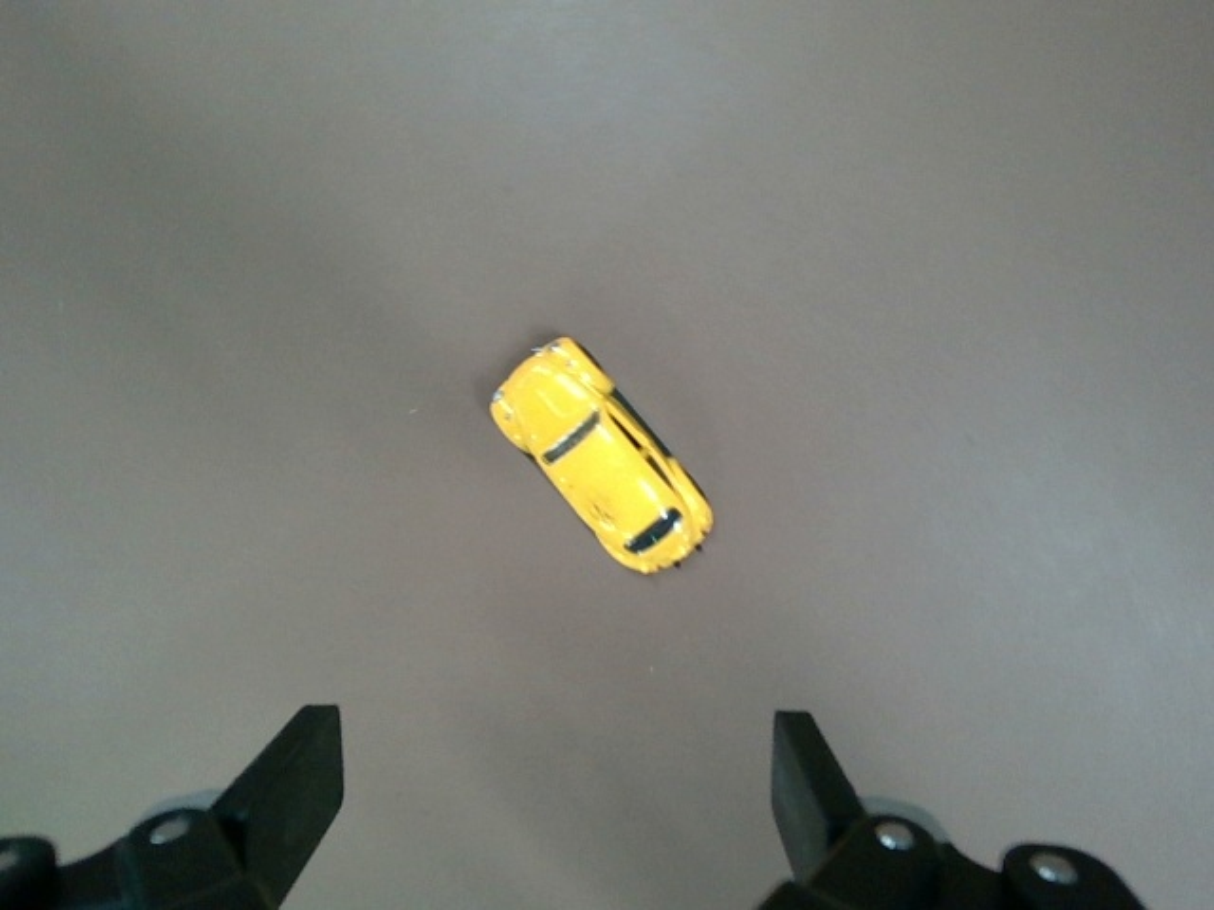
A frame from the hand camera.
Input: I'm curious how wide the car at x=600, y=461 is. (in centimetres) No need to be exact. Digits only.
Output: 4
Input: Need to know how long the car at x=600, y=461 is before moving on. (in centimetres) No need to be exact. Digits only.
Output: 10
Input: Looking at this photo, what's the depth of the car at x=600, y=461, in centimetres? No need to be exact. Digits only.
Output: 28
